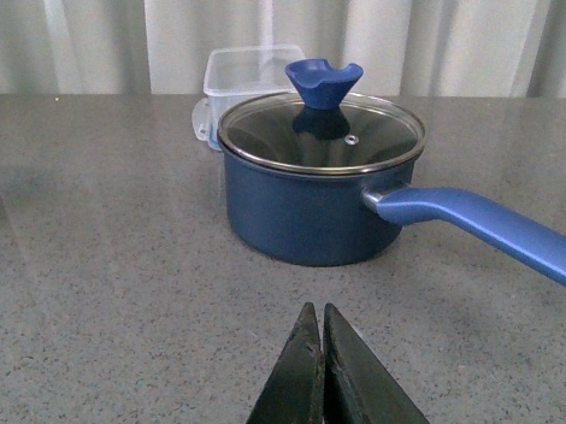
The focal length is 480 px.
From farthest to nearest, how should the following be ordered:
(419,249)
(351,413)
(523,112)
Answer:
(523,112) > (419,249) > (351,413)

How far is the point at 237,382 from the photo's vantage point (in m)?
0.289

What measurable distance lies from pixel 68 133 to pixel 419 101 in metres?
0.509

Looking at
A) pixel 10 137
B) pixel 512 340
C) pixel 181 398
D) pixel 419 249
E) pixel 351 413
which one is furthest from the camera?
pixel 10 137

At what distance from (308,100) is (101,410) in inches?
10.30

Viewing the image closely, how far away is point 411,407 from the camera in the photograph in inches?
2.80

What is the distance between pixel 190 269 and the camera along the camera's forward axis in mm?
380

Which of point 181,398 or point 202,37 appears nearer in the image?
point 181,398

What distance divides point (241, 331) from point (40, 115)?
52.3cm

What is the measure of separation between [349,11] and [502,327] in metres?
0.535

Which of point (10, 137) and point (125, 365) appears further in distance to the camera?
point (10, 137)

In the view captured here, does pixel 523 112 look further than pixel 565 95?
No

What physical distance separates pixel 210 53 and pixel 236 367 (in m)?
0.556

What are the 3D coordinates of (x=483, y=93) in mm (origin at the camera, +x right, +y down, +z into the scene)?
(319, -189, 771)

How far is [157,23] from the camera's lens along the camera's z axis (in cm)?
69.8

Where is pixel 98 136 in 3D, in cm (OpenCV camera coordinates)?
(-23.8, -9.7, 60.7)

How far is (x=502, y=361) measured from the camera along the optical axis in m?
0.307

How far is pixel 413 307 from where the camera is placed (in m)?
0.348

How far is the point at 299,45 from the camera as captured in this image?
72.8cm

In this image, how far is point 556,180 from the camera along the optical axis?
20.80 inches

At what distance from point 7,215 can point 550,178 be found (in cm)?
56.2

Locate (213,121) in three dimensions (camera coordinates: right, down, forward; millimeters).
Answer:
(-83, -109, 572)

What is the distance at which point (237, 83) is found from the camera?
0.747m
